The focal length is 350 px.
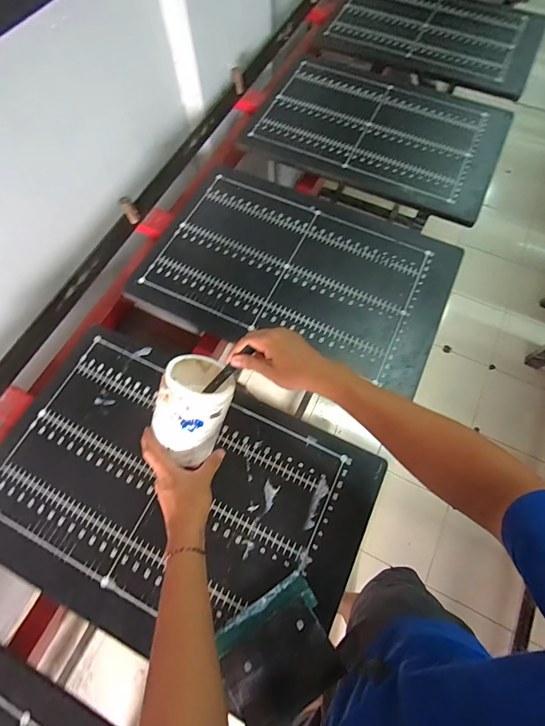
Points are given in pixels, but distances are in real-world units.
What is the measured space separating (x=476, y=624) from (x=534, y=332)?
49.87 inches

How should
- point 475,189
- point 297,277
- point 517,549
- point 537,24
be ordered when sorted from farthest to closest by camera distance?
point 537,24, point 475,189, point 297,277, point 517,549

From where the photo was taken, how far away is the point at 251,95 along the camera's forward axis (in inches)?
42.06

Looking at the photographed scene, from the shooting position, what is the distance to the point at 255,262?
0.747 metres

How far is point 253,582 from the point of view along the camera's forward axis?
52.7 cm

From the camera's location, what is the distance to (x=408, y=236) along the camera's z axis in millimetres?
788

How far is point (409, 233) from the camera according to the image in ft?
2.592

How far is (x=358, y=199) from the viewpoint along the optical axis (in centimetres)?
84.9

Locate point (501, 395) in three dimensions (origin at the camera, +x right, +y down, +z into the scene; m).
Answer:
(1.025, 0.145, 1.590)

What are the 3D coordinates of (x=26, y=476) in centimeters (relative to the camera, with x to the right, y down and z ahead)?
(-41.1, 19.0, 59.2)

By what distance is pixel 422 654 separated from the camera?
1.303 feet

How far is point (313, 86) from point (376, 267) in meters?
0.625

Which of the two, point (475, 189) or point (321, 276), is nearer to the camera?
point (321, 276)

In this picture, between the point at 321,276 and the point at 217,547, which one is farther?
the point at 321,276

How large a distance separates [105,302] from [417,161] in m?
0.827

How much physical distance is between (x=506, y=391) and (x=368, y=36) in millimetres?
1453

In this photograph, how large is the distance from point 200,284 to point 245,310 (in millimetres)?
115

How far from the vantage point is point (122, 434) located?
613mm

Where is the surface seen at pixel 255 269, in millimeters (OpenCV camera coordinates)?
(-36, -196, 741)

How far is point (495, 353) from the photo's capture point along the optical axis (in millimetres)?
1782

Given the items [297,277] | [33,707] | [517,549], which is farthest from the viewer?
[297,277]

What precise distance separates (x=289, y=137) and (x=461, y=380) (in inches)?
49.74

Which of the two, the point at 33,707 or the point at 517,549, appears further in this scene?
the point at 33,707
